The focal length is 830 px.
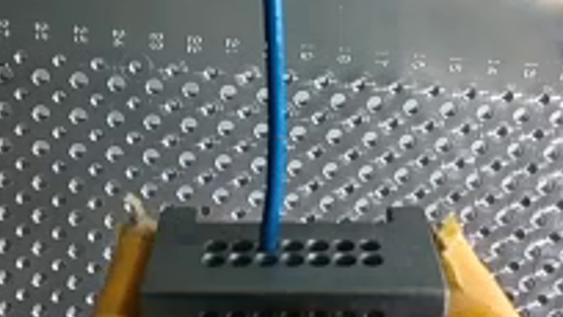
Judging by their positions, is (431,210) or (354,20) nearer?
(354,20)

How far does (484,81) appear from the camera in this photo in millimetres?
445

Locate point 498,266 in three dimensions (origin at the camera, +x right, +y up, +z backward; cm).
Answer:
(12.5, -6.2, -48.1)

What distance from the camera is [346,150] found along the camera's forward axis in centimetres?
45.7

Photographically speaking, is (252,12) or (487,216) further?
(487,216)

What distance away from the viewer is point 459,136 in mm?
455

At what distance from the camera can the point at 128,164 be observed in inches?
18.01

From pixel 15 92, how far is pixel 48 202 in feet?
0.212

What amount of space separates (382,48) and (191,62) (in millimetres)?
101

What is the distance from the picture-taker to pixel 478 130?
45.4cm

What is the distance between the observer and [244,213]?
46.9cm

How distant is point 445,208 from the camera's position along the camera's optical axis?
46.9cm

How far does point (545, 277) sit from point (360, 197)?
119 millimetres

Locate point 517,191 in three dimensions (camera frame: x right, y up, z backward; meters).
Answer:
(0.132, -0.018, -0.466)

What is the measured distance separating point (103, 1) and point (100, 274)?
0.157m

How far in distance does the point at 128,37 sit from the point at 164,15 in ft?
0.074

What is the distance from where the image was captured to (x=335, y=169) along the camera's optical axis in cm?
46.2

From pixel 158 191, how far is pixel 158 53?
0.078 meters

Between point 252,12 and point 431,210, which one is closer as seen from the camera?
point 252,12

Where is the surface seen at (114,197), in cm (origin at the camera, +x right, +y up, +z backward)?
(-9.3, -2.2, -46.4)

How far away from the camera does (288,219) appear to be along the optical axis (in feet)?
1.544
